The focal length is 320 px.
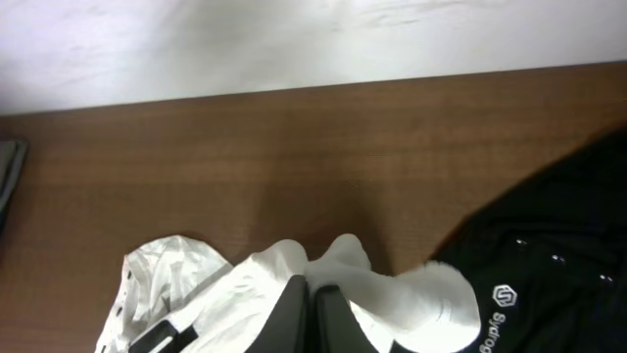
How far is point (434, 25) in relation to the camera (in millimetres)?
357

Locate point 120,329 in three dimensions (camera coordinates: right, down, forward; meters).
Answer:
(-0.275, 0.223, 0.456)

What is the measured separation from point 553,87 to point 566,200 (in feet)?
0.50

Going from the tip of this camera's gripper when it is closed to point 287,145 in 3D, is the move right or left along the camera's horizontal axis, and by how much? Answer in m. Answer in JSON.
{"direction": "left", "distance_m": 0.035}

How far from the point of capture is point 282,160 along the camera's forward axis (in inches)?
18.59

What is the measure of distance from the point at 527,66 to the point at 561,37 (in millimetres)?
54

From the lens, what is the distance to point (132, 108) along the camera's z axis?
22.71 inches

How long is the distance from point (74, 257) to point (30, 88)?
11.97 inches

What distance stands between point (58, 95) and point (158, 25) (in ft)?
1.09

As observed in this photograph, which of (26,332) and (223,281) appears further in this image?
(26,332)

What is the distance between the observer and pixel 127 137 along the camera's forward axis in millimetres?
560

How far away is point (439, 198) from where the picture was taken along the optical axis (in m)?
0.40

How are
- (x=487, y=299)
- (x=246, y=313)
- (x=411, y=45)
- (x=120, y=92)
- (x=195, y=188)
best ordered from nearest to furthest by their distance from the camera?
1. (x=487, y=299)
2. (x=411, y=45)
3. (x=246, y=313)
4. (x=195, y=188)
5. (x=120, y=92)

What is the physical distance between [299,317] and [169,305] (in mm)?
462

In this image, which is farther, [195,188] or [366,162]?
[195,188]

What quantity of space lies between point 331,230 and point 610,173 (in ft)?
1.06

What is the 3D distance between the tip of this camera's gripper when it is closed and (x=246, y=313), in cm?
36.5

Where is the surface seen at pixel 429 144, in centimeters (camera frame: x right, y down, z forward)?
(15.9, -4.1, 42.5)

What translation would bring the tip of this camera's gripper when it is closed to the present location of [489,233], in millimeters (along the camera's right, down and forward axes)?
(207, 33, 271)

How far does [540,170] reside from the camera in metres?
0.38

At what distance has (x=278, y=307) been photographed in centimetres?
7.1

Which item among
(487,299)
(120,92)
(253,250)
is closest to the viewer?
(487,299)

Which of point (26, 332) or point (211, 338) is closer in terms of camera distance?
point (211, 338)

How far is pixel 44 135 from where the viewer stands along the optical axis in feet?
2.02

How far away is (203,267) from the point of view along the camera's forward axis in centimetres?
45.6

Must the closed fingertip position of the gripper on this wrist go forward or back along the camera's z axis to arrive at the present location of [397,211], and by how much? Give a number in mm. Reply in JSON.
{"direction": "forward", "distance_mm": 316}

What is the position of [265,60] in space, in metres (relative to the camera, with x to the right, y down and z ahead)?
(-0.061, -0.158, 0.435)
